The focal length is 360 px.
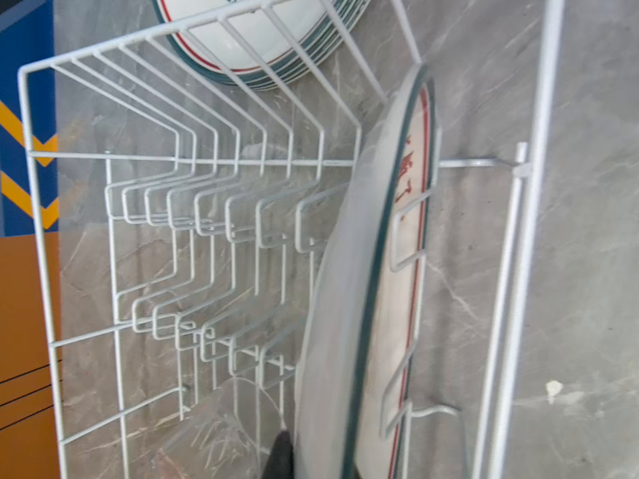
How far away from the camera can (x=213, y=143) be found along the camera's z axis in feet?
1.066

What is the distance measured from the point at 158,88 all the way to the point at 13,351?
436mm

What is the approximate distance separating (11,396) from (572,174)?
721mm

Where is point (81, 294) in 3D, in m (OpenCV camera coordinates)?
(-0.326, 0.070, 0.487)

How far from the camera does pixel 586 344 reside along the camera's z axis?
0.660 ft

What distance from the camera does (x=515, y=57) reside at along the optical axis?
0.663ft

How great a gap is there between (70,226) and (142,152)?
189 millimetres

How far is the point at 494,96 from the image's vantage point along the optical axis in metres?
0.209

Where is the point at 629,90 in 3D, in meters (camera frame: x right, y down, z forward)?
(0.149, -0.067, 0.180)

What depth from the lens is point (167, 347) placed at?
15.79 inches

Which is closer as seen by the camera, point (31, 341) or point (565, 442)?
point (565, 442)

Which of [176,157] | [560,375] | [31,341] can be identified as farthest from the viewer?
[31,341]

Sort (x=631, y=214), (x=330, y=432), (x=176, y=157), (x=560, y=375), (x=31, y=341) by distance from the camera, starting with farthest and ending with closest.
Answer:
(x=31, y=341) > (x=176, y=157) > (x=560, y=375) > (x=631, y=214) > (x=330, y=432)

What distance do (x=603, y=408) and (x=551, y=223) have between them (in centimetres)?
9.9

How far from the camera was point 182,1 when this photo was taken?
27.7 centimetres

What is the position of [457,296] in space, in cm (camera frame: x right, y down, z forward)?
(8.7, 3.4, 23.3)

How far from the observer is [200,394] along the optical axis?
379 millimetres

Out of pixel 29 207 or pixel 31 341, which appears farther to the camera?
pixel 31 341

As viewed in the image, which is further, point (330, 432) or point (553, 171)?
point (553, 171)

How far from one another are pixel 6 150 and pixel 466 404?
57.5 cm

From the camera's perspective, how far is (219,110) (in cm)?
31.8

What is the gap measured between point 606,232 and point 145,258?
401mm

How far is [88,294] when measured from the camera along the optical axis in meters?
0.476
